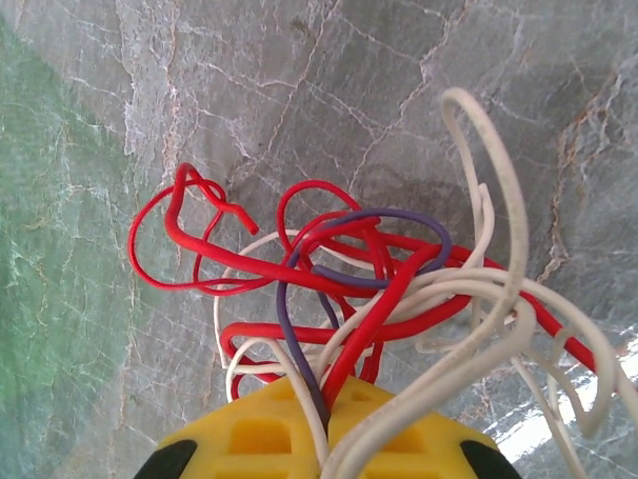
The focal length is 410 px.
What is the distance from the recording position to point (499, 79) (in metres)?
0.097

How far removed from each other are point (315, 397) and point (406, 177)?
66 millimetres

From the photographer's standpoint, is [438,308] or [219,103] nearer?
[438,308]

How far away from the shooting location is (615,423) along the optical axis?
0.103 metres

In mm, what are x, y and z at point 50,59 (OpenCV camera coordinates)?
(-110, -74, 170)

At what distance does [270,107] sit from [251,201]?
32 millimetres

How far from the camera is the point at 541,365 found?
10.1 centimetres

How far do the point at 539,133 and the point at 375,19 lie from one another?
0.166 feet

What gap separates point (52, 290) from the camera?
0.214m

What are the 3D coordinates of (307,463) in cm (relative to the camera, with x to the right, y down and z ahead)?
(-0.2, 3.2, 5.8)

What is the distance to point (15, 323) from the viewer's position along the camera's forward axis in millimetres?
242

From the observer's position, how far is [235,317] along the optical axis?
0.158 meters

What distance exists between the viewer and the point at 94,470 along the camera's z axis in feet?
0.798

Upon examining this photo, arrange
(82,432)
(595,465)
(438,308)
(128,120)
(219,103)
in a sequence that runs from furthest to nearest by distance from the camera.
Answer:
(82,432) > (128,120) > (219,103) > (595,465) > (438,308)

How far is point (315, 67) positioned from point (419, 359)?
9.2cm

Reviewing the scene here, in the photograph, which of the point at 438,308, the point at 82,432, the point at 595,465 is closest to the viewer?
the point at 438,308

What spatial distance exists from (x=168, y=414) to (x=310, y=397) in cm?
15.0

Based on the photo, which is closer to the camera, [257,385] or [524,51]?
[524,51]

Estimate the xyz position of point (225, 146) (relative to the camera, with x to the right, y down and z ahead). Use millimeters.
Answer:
(-31, -31, 139)

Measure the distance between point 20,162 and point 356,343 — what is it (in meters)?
0.203

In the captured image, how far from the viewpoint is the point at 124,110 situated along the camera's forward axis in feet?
0.516

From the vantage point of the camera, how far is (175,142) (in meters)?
0.149
